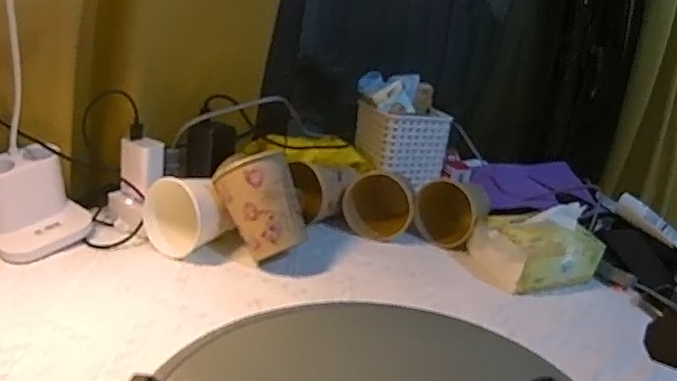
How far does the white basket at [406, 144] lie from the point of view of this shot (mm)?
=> That's 609 millimetres.
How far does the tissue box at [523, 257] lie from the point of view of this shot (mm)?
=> That's 443 millimetres.
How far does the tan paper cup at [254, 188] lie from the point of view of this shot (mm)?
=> That's 413 millimetres.
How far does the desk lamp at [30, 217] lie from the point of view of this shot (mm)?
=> That's 408 millimetres.
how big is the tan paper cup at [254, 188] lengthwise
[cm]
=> Around 8.8 centimetres, longest side.
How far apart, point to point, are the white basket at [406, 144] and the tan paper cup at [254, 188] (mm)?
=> Just about 264 millimetres.
